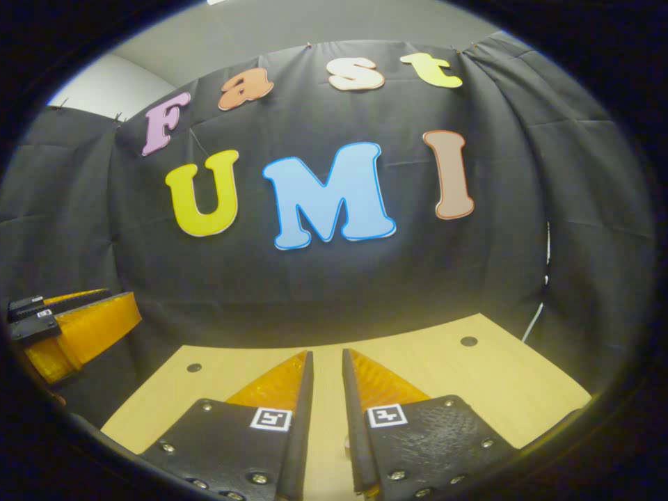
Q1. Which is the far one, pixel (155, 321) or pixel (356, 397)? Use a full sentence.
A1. Comparing how far pixel (155, 321) and pixel (356, 397) are from the camera, the farther is pixel (155, 321).

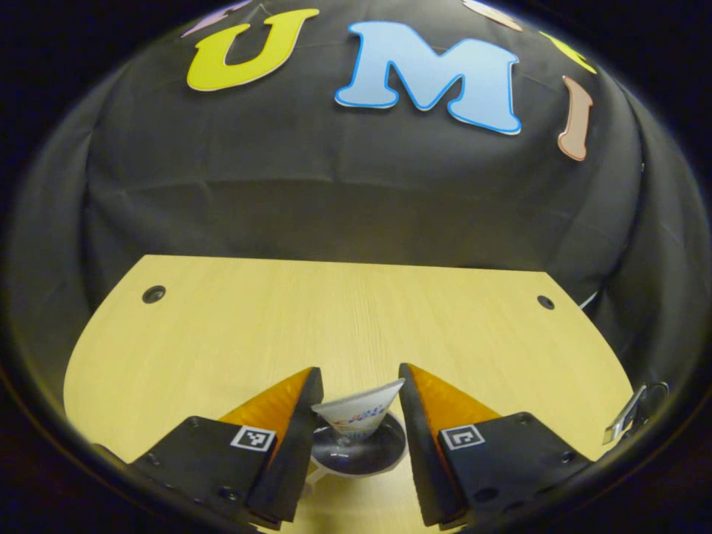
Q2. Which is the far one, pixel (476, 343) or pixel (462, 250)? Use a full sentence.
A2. Comparing how far pixel (476, 343) and pixel (462, 250) are from the camera, the farther is pixel (462, 250).

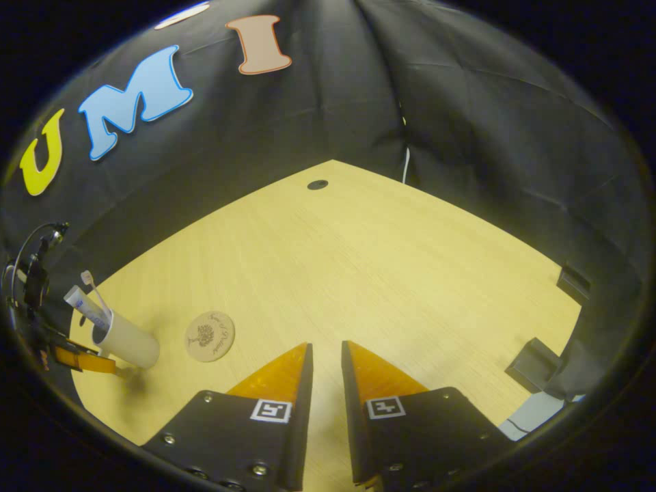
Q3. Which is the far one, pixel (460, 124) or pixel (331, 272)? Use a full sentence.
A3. Comparing how far pixel (460, 124) and pixel (331, 272) are from the camera, the farther is pixel (460, 124).

